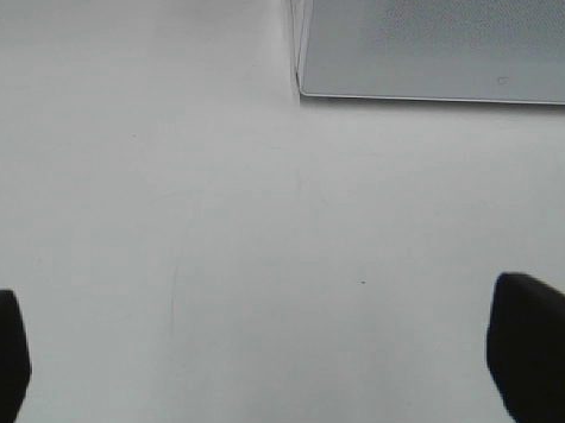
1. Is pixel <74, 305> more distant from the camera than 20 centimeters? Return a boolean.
True
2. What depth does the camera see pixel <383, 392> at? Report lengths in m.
0.375 meters
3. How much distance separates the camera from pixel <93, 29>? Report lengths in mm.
596 millimeters
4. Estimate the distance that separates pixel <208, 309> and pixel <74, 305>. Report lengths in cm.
9.1 centimeters
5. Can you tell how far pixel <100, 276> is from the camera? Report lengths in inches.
16.2 inches
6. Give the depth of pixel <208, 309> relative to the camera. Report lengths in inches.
15.8 inches
